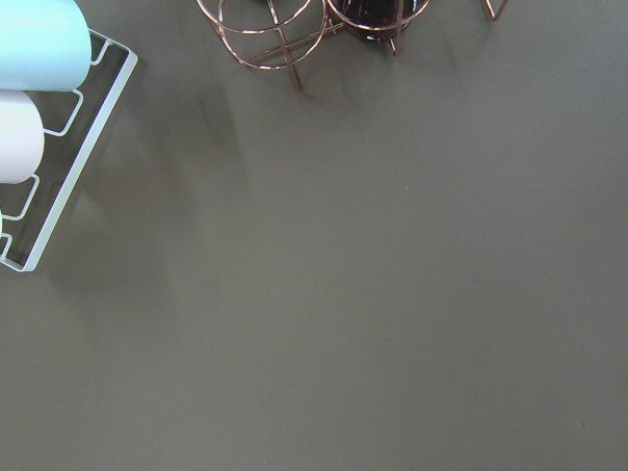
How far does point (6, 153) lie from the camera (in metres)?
0.346

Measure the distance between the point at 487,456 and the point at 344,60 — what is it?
0.359 m

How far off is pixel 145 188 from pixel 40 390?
21.0 centimetres

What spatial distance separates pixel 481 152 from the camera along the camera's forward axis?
41.2cm

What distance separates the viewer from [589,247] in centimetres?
39.7

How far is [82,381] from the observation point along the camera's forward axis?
1.445ft

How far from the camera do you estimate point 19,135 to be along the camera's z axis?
348mm

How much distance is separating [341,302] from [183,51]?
272mm

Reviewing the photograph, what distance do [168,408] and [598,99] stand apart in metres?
0.455

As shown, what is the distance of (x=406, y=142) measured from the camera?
42.0 cm

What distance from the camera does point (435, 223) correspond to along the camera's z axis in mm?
413

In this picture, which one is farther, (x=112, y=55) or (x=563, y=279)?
(x=112, y=55)

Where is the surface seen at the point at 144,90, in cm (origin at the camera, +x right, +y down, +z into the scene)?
(-15.8, -13.4, 45.1)

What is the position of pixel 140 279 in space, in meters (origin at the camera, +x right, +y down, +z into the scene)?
(-0.157, 0.040, 0.440)

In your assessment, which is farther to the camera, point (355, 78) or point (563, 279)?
point (355, 78)

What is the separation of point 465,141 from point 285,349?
237mm

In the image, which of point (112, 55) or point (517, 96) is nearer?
point (517, 96)

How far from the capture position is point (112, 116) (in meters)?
0.453

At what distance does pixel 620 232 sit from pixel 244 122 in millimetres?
331

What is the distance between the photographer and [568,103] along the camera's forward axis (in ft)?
1.331

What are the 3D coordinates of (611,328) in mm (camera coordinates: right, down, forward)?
(242, 75, 391)
